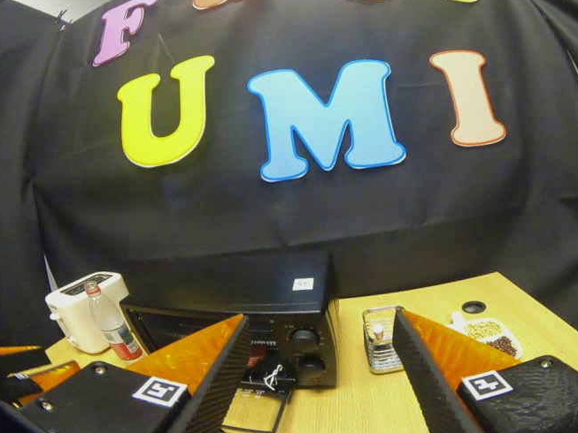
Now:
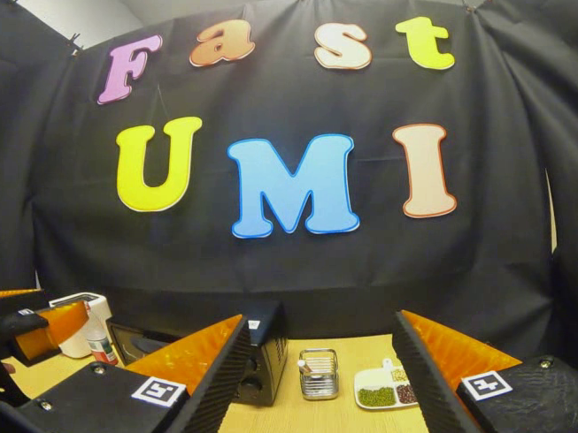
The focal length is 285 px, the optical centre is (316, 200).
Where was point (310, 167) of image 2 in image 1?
[344, 95]
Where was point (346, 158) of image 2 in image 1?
[384, 84]
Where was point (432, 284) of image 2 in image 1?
[489, 222]
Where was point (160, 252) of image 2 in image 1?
[179, 211]
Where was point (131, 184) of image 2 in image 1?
[138, 138]
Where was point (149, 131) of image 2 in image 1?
[153, 79]
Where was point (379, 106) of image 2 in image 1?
[410, 34]
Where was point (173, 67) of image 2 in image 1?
[175, 15]
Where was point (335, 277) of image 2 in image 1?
[386, 219]
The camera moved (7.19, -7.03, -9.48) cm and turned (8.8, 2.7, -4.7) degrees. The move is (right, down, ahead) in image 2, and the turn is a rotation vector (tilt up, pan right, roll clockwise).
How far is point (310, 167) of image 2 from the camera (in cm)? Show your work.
Match in image 1: (344, 95)
Lens distortion: too large to triangulate
Depth ≈ 74.0 cm
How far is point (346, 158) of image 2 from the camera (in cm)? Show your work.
Match in image 1: (384, 84)
Lens distortion: too large to triangulate
Depth ≈ 74.2 cm
